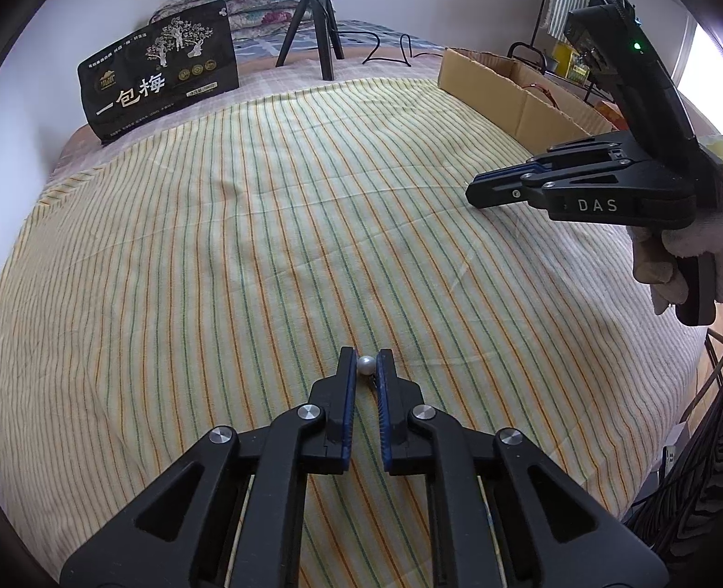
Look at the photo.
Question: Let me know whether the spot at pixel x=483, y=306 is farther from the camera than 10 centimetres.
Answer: Yes.

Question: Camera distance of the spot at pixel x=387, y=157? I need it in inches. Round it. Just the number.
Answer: 8

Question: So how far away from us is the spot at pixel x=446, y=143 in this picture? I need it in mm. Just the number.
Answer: 218

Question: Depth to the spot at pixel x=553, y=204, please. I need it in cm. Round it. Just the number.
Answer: 11

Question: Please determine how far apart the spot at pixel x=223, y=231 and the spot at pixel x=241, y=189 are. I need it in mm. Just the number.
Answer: 39

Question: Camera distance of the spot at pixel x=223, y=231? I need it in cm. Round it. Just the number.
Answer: 15

